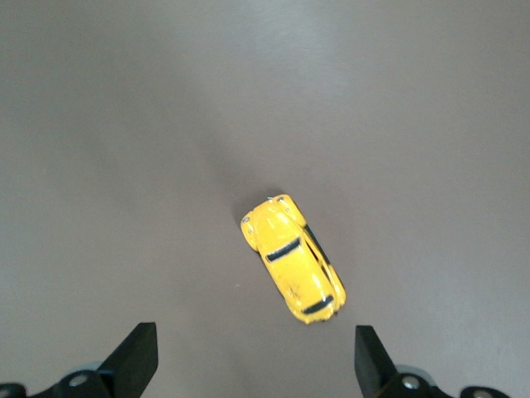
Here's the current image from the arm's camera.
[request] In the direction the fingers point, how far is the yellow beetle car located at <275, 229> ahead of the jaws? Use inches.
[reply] 3.3 inches
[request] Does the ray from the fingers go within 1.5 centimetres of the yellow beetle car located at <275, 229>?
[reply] nope
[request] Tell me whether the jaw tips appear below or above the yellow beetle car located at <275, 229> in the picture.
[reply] below
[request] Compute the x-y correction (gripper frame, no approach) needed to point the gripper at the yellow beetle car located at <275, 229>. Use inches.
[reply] right by 0.3 inches; up by 1.4 inches
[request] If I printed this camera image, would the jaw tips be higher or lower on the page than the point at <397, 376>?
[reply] higher
